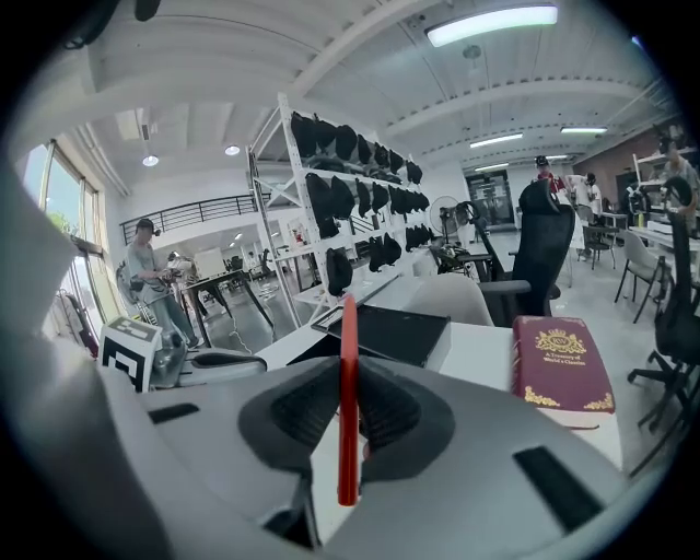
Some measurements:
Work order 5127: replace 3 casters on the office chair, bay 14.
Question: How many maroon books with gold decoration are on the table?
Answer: There is one maroon book with gold decoration.

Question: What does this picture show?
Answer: A fisheye view from a gripper holding a thin red object over a white table, in a bright workshop with shelves of black items, office chairs and several people.

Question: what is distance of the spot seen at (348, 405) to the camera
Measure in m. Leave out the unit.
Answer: 0.09

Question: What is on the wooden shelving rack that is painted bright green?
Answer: The rack is white rather than bright green, and it holds rows of black items.

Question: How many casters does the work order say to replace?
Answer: The work order says to replace 3 casters.

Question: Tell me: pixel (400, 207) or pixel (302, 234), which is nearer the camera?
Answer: pixel (302, 234)

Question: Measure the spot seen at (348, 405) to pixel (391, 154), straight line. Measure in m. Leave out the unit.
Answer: 1.83

